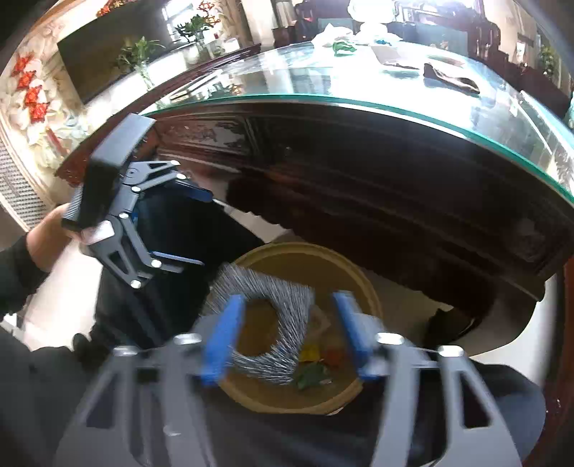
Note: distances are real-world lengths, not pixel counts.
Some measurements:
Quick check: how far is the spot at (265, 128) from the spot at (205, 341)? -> Roughly 10.8 inches in a straight line.
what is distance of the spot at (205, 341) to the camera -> About 2.9 inches.
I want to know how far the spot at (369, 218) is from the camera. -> The spot at (369, 218) sits about 11.2 inches away.
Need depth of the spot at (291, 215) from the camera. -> I'd estimate 15.1 inches.
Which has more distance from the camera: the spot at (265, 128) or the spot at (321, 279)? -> The spot at (321, 279) sits farther back.
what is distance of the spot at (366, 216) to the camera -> It's 11.2 inches away.
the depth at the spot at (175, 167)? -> Depth: 9.6 inches.
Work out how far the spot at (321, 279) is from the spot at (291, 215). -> Around 5.3 inches.
